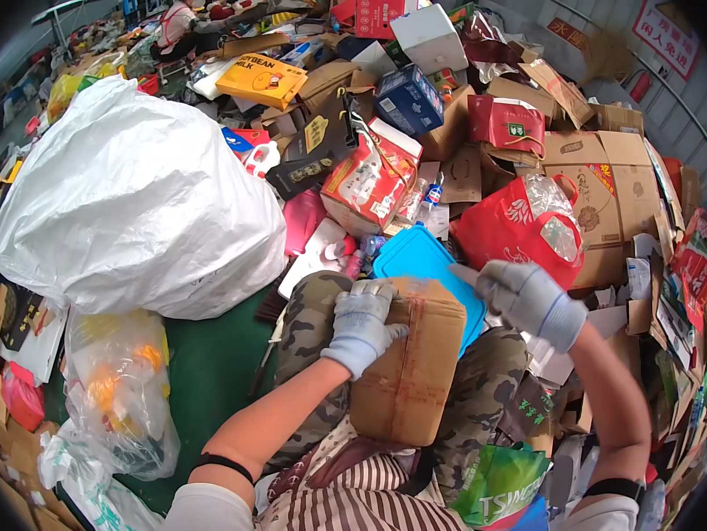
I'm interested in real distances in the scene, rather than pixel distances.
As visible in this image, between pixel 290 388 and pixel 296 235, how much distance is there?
27.10 inches

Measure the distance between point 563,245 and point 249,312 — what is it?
3.236 ft

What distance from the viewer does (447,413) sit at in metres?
0.434

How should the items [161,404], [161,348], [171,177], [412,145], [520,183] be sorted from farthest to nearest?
[412,145] → [520,183] → [161,348] → [161,404] → [171,177]

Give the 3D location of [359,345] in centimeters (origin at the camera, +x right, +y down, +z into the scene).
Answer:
(0.8, 10.3, 34.1)

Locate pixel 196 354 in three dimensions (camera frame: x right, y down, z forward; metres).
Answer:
(-0.519, 0.292, 0.756)

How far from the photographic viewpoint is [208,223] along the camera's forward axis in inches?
17.57

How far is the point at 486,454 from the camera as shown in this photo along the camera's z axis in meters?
0.534

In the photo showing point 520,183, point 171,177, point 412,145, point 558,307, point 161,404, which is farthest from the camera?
point 412,145

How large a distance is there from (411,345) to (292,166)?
71.6cm

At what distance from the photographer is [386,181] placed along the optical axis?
84.2cm

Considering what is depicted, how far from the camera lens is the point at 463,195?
0.981 m

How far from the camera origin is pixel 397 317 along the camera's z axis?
0.395 metres

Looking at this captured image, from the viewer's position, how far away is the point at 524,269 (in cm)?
24.2

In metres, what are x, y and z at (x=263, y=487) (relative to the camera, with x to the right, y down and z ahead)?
(-0.147, 0.359, 0.311)

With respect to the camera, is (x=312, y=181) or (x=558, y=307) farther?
(x=312, y=181)

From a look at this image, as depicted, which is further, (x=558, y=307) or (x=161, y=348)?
(x=161, y=348)

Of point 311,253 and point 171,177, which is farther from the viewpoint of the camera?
point 311,253

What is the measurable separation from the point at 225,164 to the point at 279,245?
1.242 ft

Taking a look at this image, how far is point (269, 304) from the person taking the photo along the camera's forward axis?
0.850m

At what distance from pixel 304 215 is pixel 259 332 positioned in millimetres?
452

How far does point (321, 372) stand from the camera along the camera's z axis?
32.7 cm

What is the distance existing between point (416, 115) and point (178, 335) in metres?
1.161
